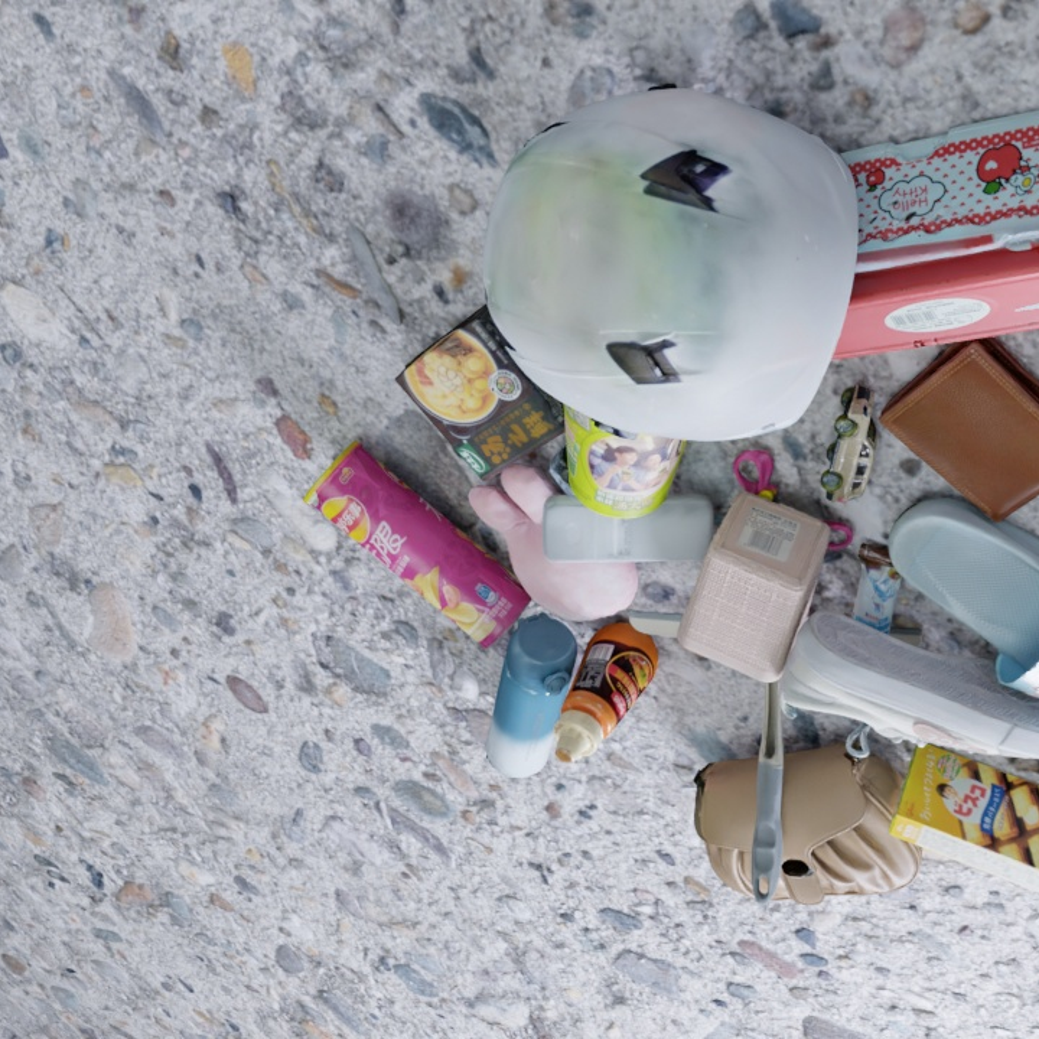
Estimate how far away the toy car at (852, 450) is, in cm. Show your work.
Opposite edges: (865, 385), (839, 503)
True span parallel to the image plane ≈ 8.8 cm
Apparent span = √((865 - 839)² + (503 - 385)²) = 121 px
Focal length ≈ 1320 px
Depth = focal length · true span / apparent span = 1320 · 8.8 / 121 = 96.0 cm
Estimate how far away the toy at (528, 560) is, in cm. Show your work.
Opposite edges: (485, 485), (615, 614)
True span parallel to the image plane ≈ 15.5 cm
Apparent span = √((615 - 485)² + (614 - 485)²) = 183 px
Depth = focal length · true span / apparent span = 1320 · 15.5 / 183 = 111.8 cm
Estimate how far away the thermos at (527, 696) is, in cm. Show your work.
Opposite edges: (550, 615), (511, 778)
True span parallel to the image plane ≈ 15.3 cm
Apparent span = √((550 - 511)² + (778 - 615)²) = 168 px
Depth = focal length · true span / apparent span = 1320 · 15.3 / 168 = 120.2 cm
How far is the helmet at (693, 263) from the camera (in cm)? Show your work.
Opposite edges: (483, 263), (856, 263)
True span parallel to the image plane ≈ 23.1 cm
Apparent span = 856 - 483 = 373 px
Depth = focal length · true span / apparent span = 1320 · 23.1 / 373 = 81.7 cm
